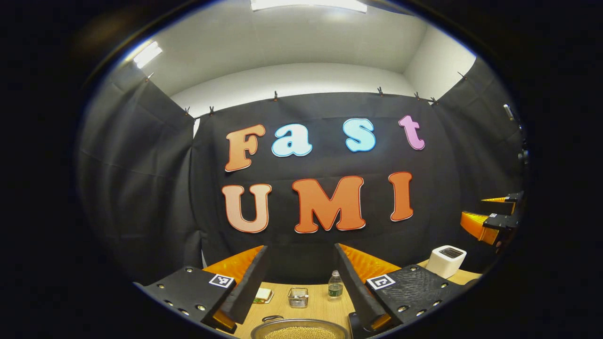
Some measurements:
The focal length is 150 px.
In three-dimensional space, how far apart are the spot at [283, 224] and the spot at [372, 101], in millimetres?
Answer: ~807 mm.
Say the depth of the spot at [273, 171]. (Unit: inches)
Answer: ~24.3 in.
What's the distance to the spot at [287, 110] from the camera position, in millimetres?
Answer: ~674 mm.
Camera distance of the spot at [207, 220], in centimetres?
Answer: ~62.7 cm.
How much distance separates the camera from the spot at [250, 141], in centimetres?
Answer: ~65.7 cm.
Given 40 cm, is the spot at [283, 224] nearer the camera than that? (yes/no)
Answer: No.
